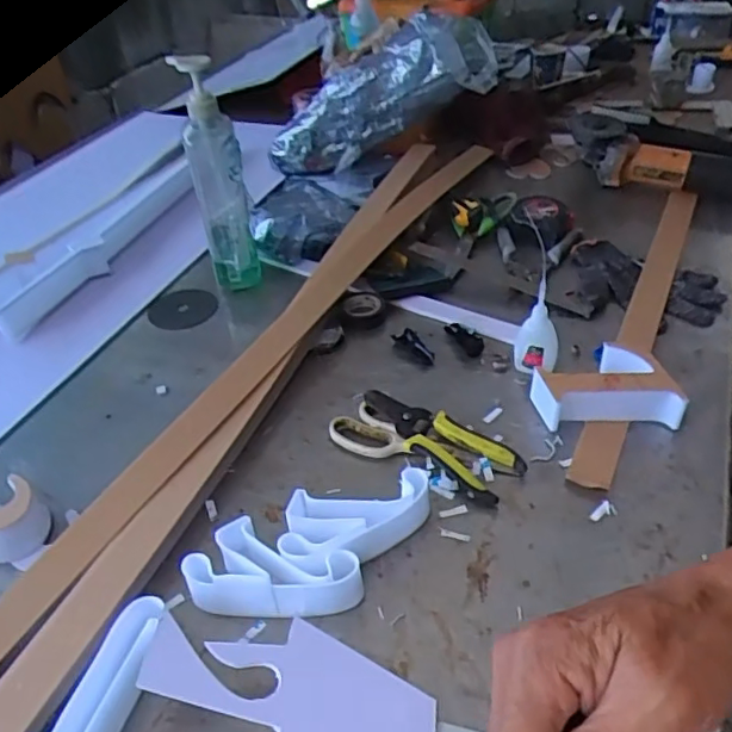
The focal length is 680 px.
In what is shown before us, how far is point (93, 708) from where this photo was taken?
462mm

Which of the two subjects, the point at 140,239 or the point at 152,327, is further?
the point at 140,239

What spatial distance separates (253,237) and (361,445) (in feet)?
1.32

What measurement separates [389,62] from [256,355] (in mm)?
559

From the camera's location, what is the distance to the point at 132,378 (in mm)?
784

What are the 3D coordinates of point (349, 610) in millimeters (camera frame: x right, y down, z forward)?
(-13, 194, 540)

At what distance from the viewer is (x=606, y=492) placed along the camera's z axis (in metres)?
0.61

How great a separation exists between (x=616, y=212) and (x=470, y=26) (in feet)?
1.27

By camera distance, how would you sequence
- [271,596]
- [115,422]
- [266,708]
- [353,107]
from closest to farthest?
[266,708] < [271,596] < [115,422] < [353,107]

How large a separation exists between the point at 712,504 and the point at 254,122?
1.10m

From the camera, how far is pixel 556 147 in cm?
120.8

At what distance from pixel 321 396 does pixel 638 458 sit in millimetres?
326

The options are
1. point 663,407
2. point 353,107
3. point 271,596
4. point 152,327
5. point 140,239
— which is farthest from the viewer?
point 353,107

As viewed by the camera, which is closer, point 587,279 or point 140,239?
point 587,279

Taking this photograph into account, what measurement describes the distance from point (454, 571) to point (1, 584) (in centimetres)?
38.6

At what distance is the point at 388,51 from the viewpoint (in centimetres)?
104.8

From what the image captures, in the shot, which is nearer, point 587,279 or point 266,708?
point 266,708

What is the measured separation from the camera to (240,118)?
136.4 cm

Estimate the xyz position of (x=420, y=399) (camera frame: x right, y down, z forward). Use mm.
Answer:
(58, 37, 734)

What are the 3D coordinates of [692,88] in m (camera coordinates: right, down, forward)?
(0.643, -0.547, 1.346)

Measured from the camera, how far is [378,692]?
1.557 feet

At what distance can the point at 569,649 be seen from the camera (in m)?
0.23

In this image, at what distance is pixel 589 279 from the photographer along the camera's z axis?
86.4 centimetres
